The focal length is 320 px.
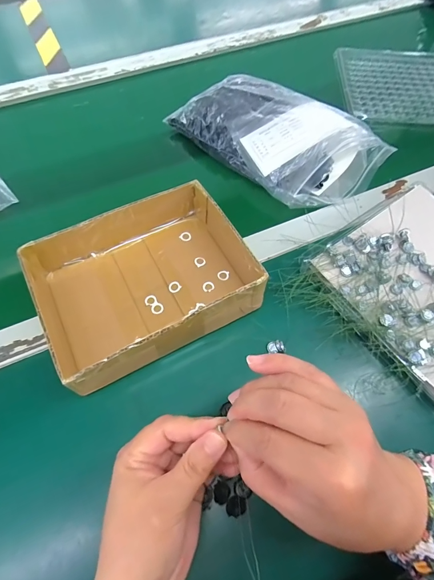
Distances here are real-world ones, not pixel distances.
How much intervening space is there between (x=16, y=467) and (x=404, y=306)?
1.320 feet

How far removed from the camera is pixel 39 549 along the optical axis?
26.2 cm

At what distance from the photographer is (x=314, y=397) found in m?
0.180

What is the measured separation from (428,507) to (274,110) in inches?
18.12

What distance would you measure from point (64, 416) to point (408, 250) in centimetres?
40.7

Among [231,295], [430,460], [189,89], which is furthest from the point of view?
[189,89]

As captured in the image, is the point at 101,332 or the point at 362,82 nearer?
the point at 101,332

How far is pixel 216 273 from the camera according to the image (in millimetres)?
374

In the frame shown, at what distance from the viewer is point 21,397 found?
315 mm

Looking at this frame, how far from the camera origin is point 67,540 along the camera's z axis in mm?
265

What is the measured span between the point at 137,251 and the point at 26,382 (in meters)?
0.179

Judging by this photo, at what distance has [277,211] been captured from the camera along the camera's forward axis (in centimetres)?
47.9

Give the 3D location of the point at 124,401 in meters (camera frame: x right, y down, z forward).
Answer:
(-0.090, 0.108, 0.315)

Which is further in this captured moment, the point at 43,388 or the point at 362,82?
the point at 362,82

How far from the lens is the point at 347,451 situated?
0.162 meters

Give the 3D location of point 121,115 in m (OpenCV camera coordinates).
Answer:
(-0.157, -0.288, 0.534)

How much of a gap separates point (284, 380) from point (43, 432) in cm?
24.6

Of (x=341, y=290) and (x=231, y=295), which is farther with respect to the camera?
(x=341, y=290)

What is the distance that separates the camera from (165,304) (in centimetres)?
35.6

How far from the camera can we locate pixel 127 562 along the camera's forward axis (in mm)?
182

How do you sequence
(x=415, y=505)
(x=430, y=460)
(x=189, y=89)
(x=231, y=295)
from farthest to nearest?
(x=189, y=89)
(x=231, y=295)
(x=430, y=460)
(x=415, y=505)

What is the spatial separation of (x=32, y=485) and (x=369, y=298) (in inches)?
14.37

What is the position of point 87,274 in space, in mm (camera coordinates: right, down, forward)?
(-149, -17, 372)
